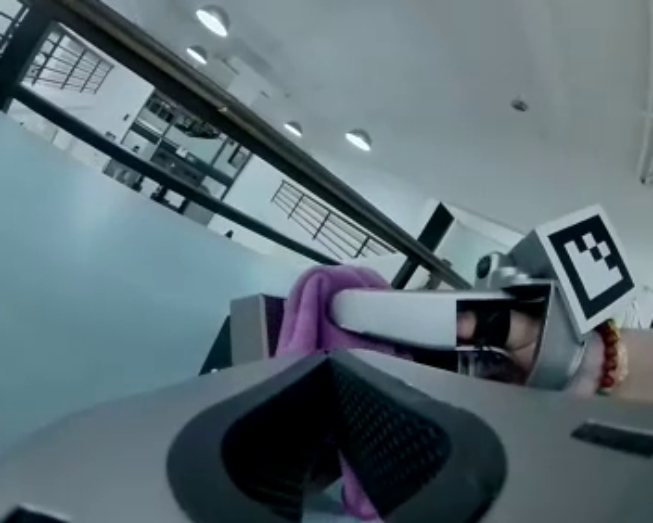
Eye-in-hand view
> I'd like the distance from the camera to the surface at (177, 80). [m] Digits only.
0.448
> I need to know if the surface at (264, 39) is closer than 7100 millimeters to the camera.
yes
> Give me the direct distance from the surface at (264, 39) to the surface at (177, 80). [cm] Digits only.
452.8
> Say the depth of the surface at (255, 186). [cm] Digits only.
690.3
